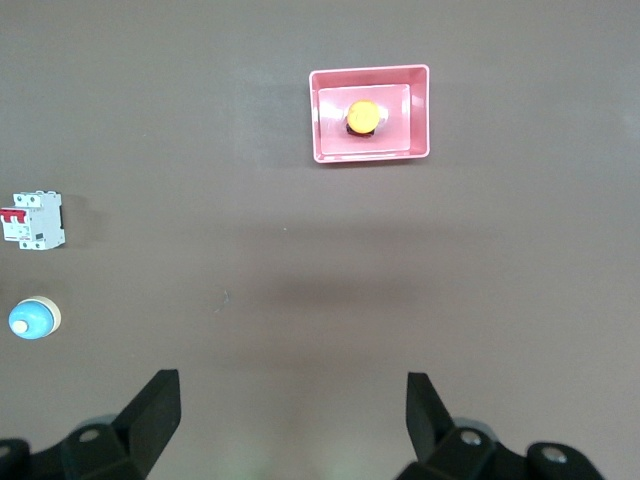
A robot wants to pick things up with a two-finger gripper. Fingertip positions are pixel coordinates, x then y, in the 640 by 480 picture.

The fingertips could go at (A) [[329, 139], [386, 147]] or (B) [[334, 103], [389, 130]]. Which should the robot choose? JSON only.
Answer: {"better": "B", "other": "slips"}

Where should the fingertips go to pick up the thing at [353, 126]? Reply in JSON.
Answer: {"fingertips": [[343, 103], [378, 134]]}

